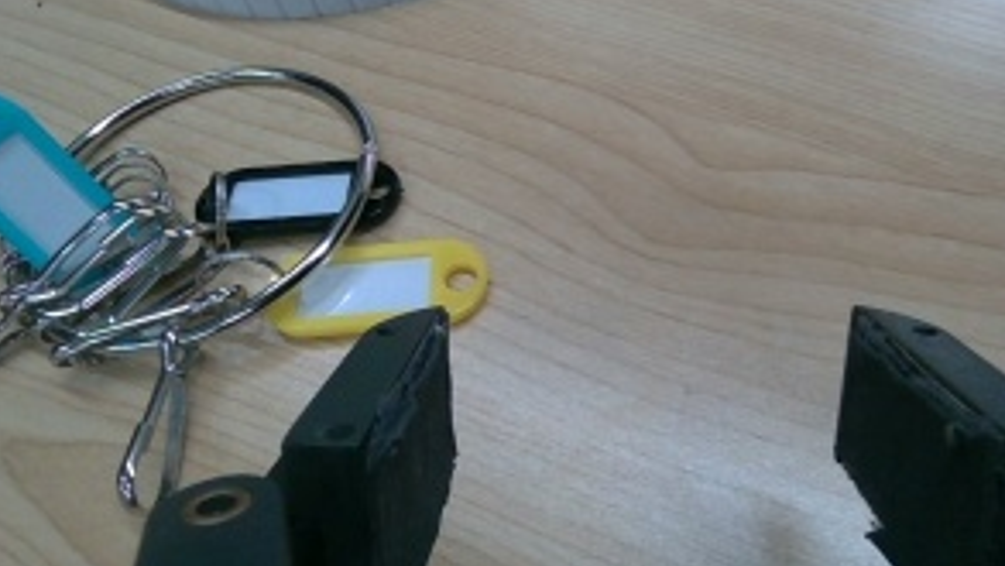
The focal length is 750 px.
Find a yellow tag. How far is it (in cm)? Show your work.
Position in the image: (382, 279)
Endpoints: (277, 300), (488, 272)
Size in pixels = sqrt((488 - 277)**2 + (300 - 272)**2) = 213 px
Actual size ~ 4.5 cm
Distance = focal length * actual size / size in pixels = 750 * 4.5 / 213 = 15.8 cm
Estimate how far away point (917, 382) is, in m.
0.08
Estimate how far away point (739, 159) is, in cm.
17.3
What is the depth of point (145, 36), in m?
0.21
